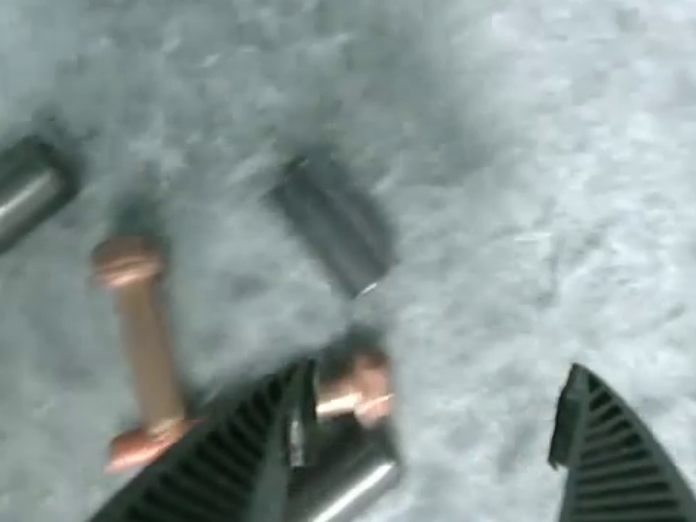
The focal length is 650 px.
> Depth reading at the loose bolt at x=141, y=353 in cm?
16.6
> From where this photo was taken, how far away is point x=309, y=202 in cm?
17.1
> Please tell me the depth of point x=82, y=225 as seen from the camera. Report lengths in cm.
17.0
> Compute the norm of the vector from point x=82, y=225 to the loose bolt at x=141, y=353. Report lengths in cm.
3.6
